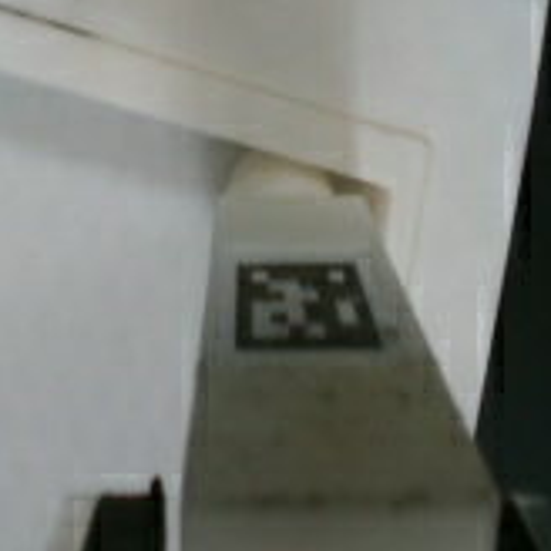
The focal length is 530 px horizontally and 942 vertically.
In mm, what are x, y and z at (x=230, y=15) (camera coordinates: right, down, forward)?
(-9, -29, 105)

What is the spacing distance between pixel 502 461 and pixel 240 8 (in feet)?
0.366

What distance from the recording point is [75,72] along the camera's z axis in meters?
0.105

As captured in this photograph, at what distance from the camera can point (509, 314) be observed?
15.2cm

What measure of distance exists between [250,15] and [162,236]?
0.162 ft

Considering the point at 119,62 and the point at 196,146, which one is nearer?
the point at 119,62

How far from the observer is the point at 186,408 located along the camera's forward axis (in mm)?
151

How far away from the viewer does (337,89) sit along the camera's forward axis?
10.9 centimetres

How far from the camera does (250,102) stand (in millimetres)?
109

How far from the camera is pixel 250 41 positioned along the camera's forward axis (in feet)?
0.349

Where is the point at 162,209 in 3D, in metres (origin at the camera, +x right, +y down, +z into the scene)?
(-0.030, -0.010, 0.139)

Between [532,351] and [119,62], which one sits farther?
[532,351]

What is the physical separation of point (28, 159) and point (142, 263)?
0.105 ft

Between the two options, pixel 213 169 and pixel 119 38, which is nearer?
pixel 119 38

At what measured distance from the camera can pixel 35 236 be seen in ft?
0.453

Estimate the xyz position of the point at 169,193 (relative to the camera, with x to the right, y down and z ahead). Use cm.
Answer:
(-2.8, -1.2, 13.8)

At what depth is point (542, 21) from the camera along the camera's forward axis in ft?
0.364

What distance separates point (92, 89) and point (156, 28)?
1.5cm

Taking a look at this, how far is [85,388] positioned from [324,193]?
0.076 meters

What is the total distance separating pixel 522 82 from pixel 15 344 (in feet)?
0.428

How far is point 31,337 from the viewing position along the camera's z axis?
5.64 inches
